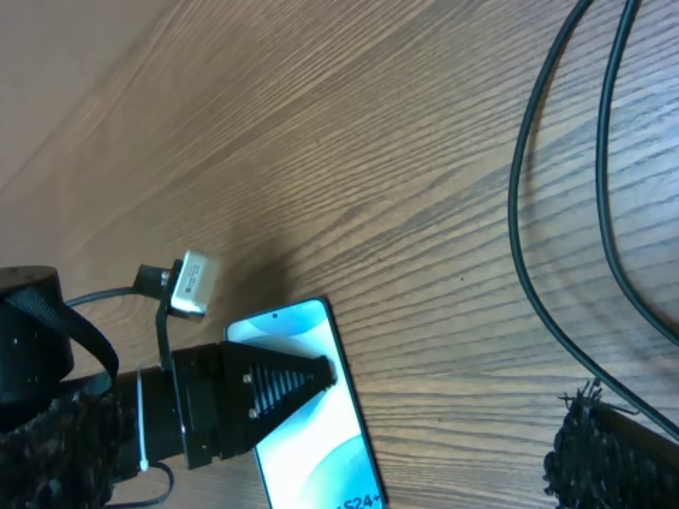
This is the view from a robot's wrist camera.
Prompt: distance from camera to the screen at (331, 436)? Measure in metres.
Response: Maybe 0.325 metres.

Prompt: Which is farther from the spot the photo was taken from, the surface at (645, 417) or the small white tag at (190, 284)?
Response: The small white tag at (190, 284) sits farther back.

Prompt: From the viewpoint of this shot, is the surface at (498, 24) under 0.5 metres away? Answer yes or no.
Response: Yes

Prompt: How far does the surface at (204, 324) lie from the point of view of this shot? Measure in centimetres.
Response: I'd estimate 44.4 centimetres.

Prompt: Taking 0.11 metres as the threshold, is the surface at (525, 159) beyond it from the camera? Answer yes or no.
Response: Yes

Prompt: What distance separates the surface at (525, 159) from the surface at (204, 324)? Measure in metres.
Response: Estimated: 0.327 metres.

